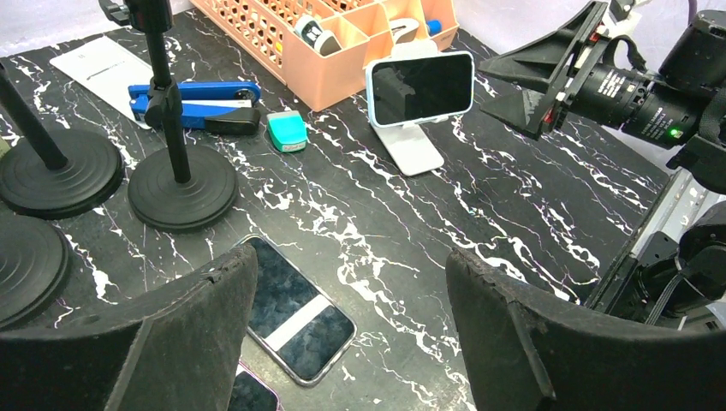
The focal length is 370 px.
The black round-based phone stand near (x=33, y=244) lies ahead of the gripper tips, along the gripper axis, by 10.5 centimetres.
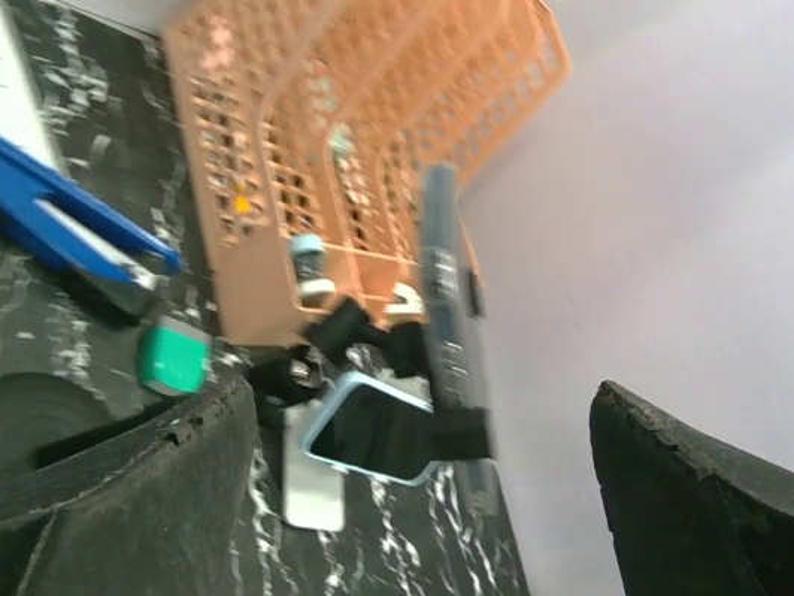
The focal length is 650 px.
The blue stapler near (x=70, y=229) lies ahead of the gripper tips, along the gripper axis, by 24.0 centimetres.
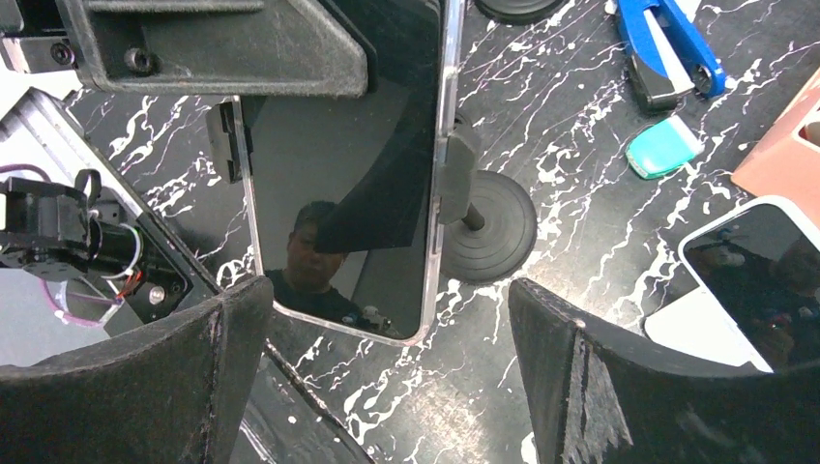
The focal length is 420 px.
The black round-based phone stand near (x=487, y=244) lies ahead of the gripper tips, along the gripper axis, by 17.0 centimetres.
